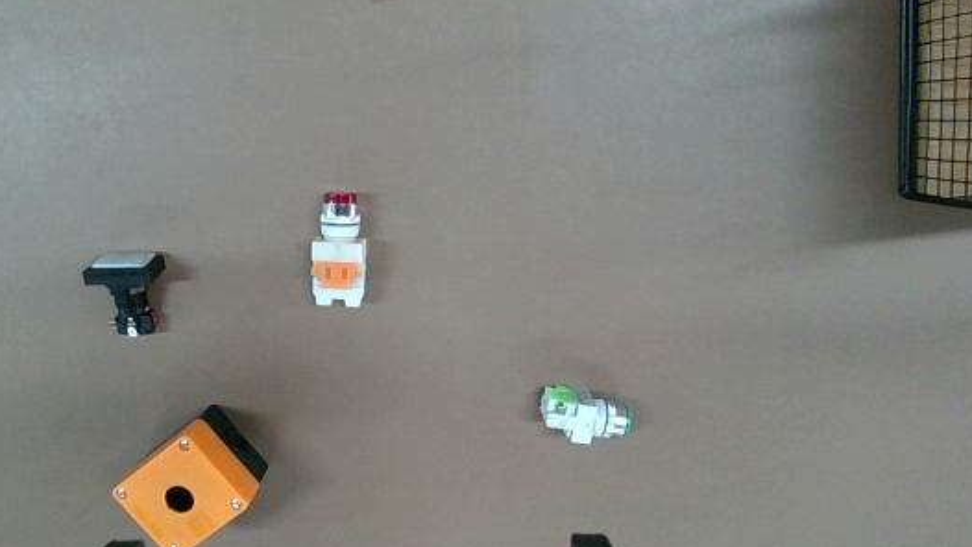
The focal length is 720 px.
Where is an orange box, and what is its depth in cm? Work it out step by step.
Position in the image: (200, 479)
Endpoints: (161, 445), (226, 523)
Apparent size = √((226 − 161)² + (523 − 445)²) = 102 px
Actual size ≈ 7.4 cm
Distance from the camera = focal length × actual size / apparent size = 720 × 7.4 / 102 = 52.2 cm
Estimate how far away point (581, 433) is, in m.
0.524
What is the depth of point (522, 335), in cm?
54.8
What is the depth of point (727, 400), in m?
0.550
